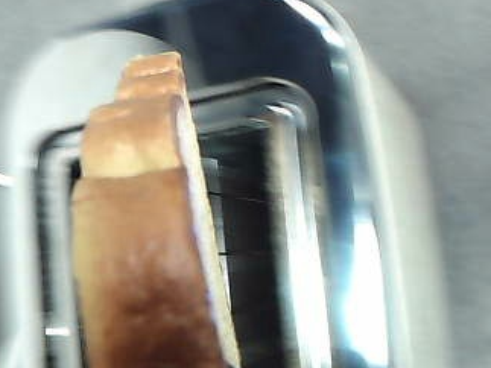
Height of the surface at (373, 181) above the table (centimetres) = 17.2
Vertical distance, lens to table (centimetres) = 41.3
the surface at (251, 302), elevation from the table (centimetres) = 16.4
